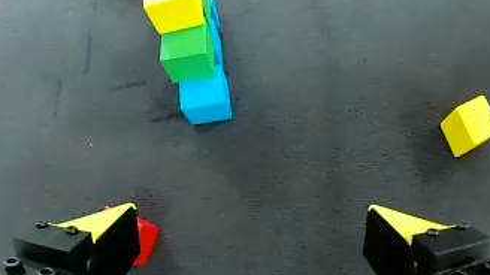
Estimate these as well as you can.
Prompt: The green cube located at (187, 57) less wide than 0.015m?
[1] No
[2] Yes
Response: [1]

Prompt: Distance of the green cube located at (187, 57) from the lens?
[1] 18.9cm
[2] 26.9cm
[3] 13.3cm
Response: [1]

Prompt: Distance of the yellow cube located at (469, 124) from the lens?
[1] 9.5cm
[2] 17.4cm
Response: [2]

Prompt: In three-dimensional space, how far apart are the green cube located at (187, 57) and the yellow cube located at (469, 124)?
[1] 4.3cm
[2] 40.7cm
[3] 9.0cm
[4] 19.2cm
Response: [4]

